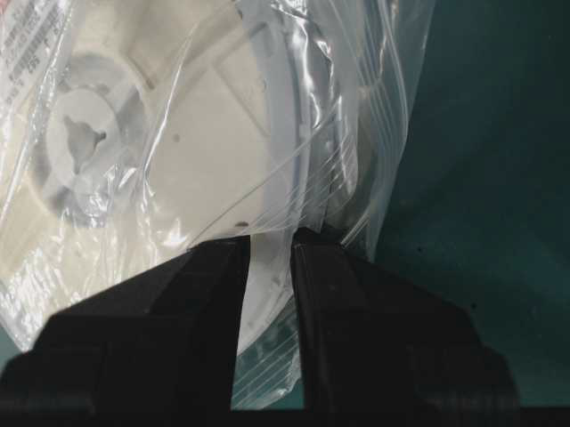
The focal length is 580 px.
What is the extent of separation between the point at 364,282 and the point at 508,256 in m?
0.048

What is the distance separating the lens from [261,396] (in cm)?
17.1

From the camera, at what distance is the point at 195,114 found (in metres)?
0.164

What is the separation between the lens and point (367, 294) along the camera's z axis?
0.100 m

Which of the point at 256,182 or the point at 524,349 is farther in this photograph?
the point at 256,182

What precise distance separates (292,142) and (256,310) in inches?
1.90

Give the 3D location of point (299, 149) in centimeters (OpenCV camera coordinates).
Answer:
(0.5, -1.9, 14.8)

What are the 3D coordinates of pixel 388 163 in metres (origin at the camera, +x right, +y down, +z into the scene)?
(0.026, -0.014, 0.143)

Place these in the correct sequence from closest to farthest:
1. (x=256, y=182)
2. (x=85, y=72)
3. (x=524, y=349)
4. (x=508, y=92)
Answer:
(x=524, y=349) < (x=508, y=92) < (x=256, y=182) < (x=85, y=72)

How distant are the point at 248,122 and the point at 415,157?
0.148 feet

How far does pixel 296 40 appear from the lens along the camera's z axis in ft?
0.474

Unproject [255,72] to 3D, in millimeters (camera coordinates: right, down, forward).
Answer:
(-7, -39, 152)

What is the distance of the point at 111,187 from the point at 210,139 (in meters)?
0.042

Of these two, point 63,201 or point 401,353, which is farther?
point 63,201

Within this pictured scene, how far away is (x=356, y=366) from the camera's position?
0.076 metres

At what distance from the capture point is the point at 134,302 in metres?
0.097

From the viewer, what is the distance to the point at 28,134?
200mm

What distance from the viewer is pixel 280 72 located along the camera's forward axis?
0.485 feet

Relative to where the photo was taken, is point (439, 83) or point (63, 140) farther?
point (63, 140)

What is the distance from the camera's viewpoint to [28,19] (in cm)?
19.4

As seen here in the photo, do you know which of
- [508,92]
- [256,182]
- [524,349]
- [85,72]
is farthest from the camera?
[85,72]

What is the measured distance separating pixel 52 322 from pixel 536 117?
0.108m

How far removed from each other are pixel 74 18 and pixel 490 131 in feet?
0.424
